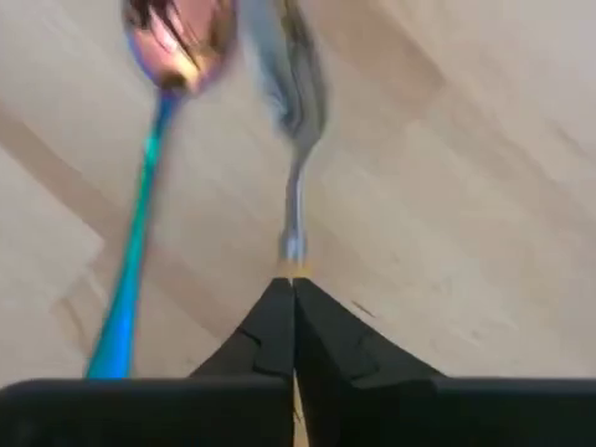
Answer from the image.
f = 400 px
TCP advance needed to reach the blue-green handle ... 48 mm
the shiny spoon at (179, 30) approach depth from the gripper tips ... 63 mm
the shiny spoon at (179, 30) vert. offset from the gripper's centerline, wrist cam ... up by 70 mm
